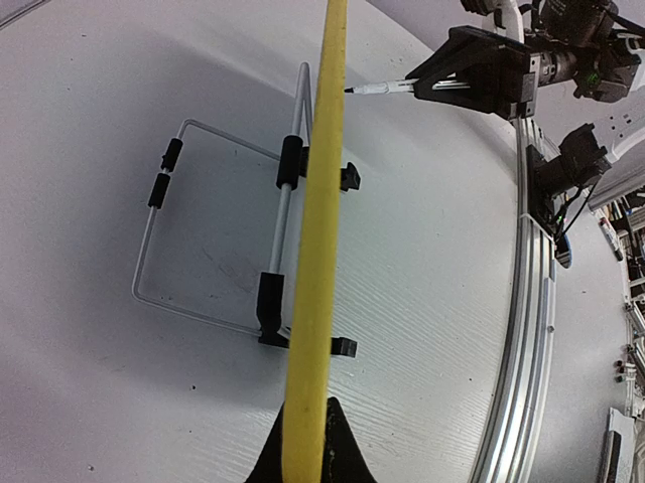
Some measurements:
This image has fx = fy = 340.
* **distance camera to the point at (124, 36):** 290 millimeters
* **depth to the point at (112, 333):** 201 millimeters
* **camera-to-point at (247, 217) distance:** 279 millimeters
* **camera-to-point at (391, 140) distance:** 399 millimeters
* **the point at (239, 183) camera depth:** 287 millimeters
* **the point at (460, 371) depth (from camera):** 316 millimeters
* **measured depth of the point at (572, 316):** 444 millimeters
* **est. distance the point at (572, 316) to the point at (460, 371):** 303 millimeters
